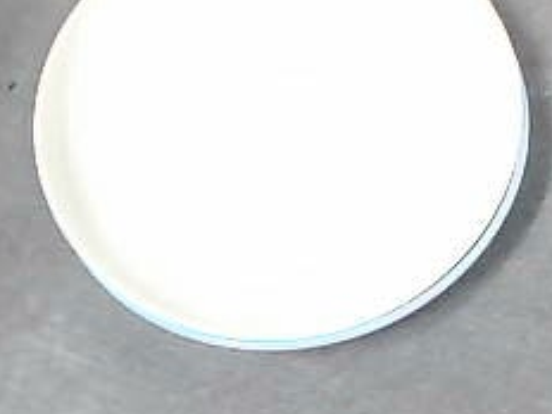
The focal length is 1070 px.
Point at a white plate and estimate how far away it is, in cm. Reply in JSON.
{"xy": [279, 105], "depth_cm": 47.2}
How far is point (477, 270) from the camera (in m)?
0.424
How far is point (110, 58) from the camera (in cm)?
49.4
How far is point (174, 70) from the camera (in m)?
0.487
